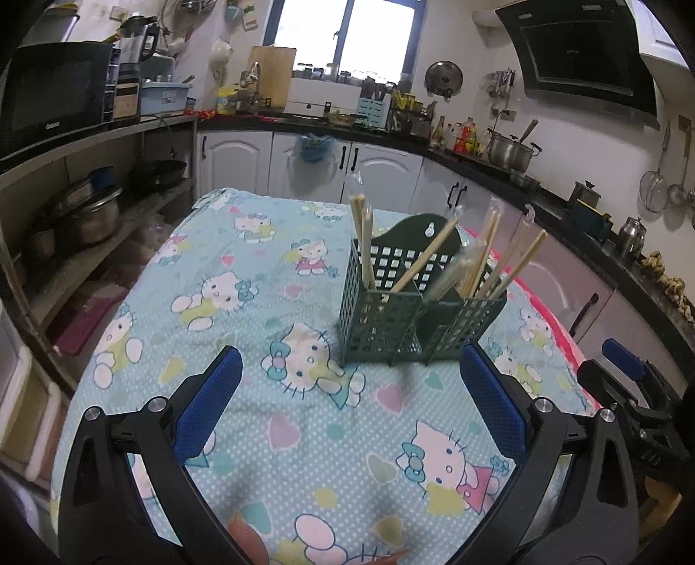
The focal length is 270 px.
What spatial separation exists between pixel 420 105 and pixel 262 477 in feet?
6.662

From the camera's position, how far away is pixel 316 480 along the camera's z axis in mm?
176

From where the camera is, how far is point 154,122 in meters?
0.688

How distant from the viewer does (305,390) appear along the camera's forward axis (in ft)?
0.826

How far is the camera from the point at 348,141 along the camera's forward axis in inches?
49.40

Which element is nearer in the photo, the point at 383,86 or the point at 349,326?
the point at 349,326

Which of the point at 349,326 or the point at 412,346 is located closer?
the point at 349,326

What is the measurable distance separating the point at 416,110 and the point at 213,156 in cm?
135.7

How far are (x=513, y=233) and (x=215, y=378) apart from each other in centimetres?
86.5

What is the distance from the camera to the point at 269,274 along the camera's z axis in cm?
40.1

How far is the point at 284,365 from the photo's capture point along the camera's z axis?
271mm

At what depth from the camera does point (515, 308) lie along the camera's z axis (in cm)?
44.3

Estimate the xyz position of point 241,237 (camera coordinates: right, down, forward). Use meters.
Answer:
(-0.202, -0.076, 0.480)

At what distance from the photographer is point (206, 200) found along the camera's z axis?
57.3 cm

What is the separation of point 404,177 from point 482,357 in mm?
1440

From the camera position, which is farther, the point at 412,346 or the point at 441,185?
the point at 441,185

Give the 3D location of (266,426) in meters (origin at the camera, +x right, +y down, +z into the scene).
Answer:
(-0.074, 0.136, 0.209)

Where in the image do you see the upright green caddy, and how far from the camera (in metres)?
(413, 313), 0.257 metres
